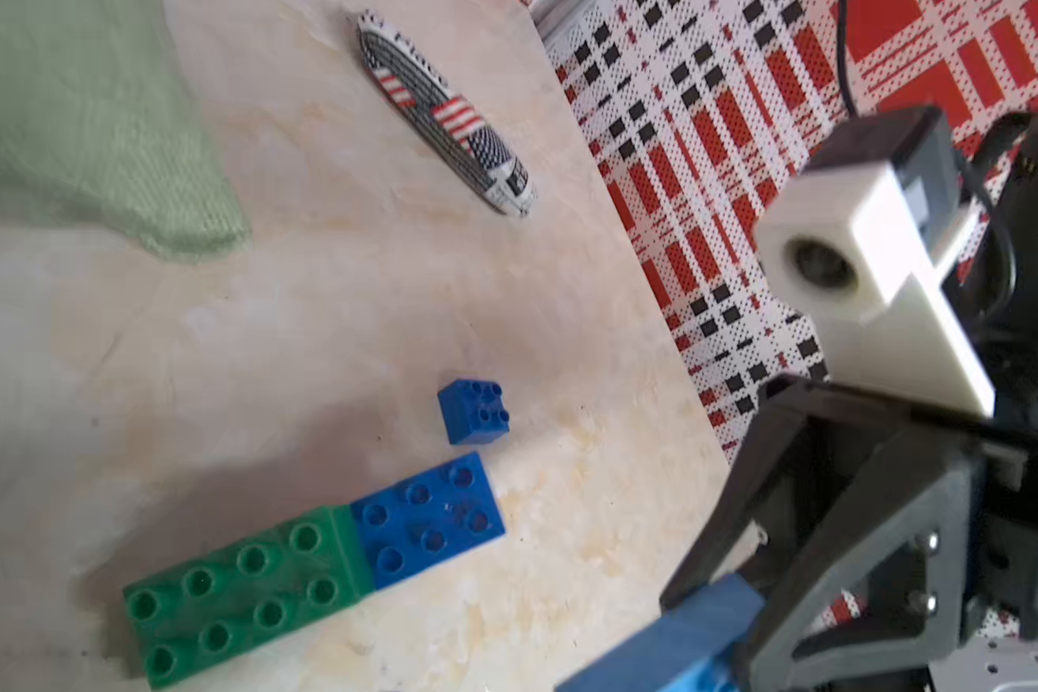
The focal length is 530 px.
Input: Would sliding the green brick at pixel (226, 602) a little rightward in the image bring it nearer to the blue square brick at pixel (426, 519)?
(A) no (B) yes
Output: (B) yes
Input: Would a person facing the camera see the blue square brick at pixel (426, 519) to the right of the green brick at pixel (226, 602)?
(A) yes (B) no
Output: (B) no
